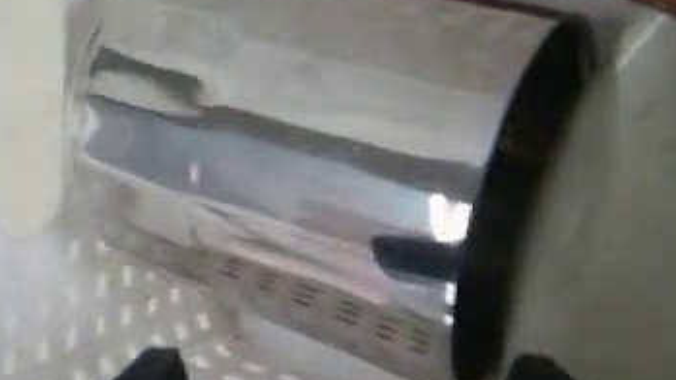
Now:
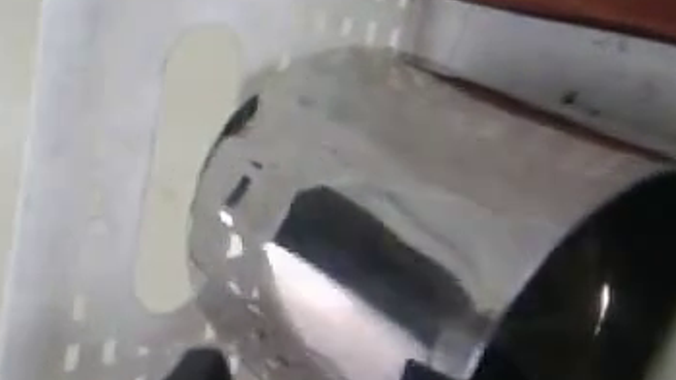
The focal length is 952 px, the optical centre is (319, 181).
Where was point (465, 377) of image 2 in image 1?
on the gripper
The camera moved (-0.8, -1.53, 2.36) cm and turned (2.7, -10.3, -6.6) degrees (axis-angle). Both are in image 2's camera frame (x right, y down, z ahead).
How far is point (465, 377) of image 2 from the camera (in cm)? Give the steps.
In image 1: it moves with the camera, so can't triangulate
Depth by eye ≈ 11.1 cm
